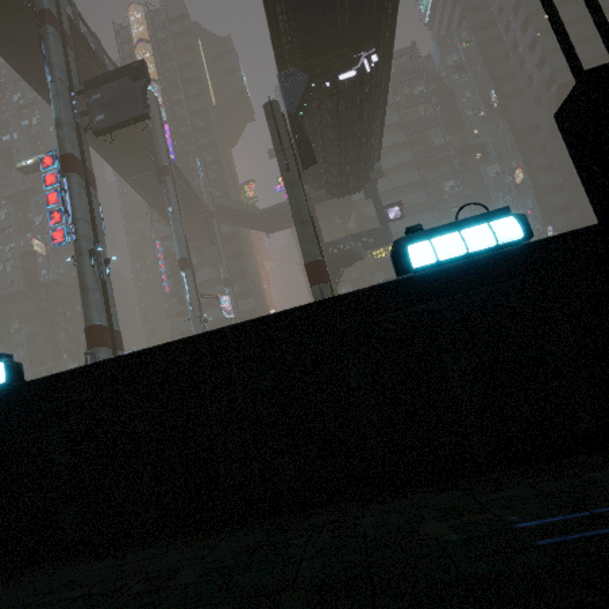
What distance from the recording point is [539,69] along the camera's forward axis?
62289mm

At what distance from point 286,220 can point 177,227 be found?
23.0m

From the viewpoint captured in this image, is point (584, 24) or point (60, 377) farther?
point (584, 24)

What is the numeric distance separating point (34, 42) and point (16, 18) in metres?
1.80

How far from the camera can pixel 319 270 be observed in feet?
60.4

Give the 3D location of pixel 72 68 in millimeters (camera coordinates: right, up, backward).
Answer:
(-13175, 13258, -24288)

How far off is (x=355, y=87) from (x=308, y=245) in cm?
928

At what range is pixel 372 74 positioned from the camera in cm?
2239

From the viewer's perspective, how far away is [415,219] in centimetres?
5848

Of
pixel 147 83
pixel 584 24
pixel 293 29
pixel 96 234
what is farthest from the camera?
pixel 584 24

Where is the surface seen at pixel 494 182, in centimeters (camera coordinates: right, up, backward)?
(2494, 1592, -6171)

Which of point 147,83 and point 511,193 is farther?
point 511,193

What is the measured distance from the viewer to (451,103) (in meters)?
67.5

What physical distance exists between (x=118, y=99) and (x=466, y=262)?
24.5 meters

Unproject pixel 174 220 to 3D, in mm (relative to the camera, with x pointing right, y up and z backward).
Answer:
(-11326, 7159, -37040)

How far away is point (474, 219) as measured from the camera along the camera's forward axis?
4.62 meters

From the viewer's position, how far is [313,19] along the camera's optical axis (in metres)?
19.7

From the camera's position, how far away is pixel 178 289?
61740mm

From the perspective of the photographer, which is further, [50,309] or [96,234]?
[50,309]

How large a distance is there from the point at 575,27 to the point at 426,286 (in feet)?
241

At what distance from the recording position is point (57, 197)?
2131cm

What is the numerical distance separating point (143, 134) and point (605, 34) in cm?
4251

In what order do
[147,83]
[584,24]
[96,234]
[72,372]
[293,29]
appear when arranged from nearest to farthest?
[72,372]
[293,29]
[96,234]
[147,83]
[584,24]
